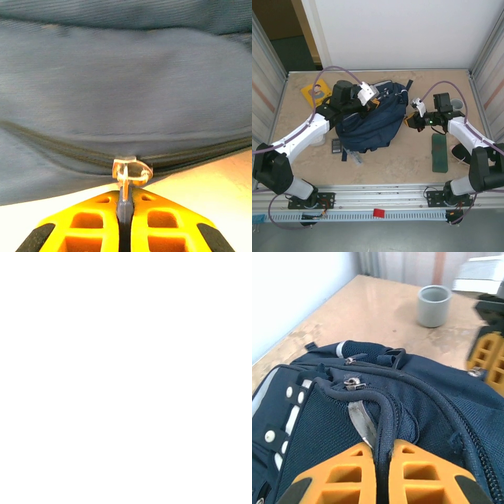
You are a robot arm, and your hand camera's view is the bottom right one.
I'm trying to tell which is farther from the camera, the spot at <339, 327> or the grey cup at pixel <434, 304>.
the spot at <339, 327>
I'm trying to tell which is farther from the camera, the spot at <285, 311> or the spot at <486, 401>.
the spot at <285, 311>
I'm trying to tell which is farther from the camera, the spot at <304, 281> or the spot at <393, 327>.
the spot at <304, 281>
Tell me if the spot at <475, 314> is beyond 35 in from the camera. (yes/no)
no
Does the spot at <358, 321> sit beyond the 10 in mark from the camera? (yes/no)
yes
